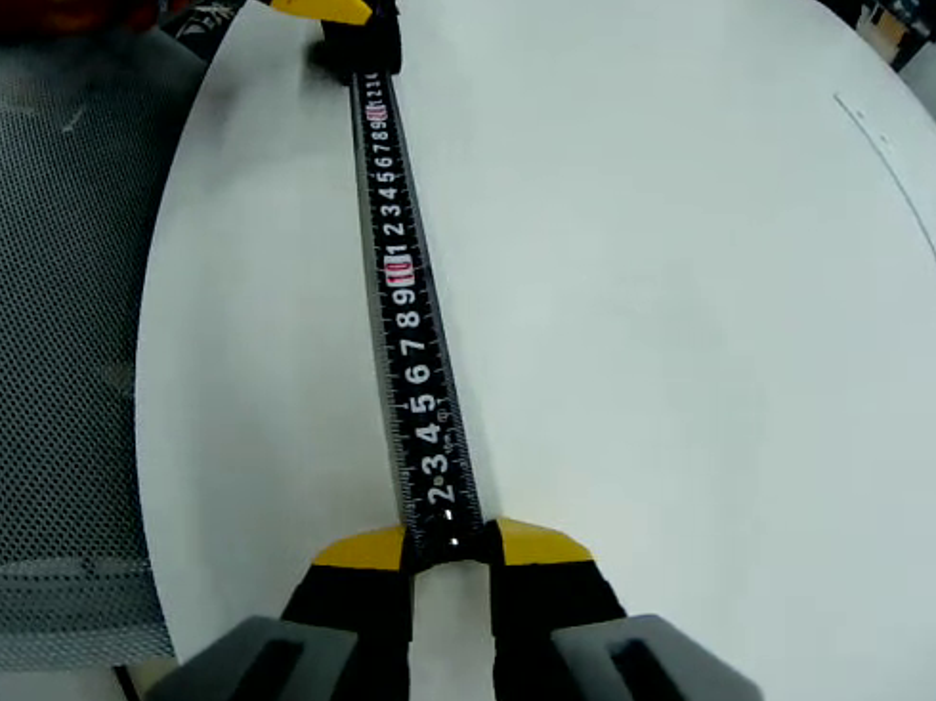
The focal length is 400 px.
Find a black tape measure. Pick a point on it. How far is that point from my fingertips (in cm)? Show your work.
Where the fingertips would meet: at (467, 519), depth ≈ 12.5 cm
Black tape measure: at (430, 453), depth ≈ 12.4 cm
Forward = object depth - fingertip depth = 12.4 - 12.5 = -0.1 cm
Right of the fingertips ≈ -1.2 cm
Down from the fingertips ≈ -2.4 cm
Total distance = sqrt(forward^2 + right^2 + down^2) = sqrt((-0.1)^2 + (-1.2)^2 + (-2.4)^2) = 2.7 cm
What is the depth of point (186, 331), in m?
0.159
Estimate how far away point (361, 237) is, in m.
0.165
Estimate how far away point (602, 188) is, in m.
0.169
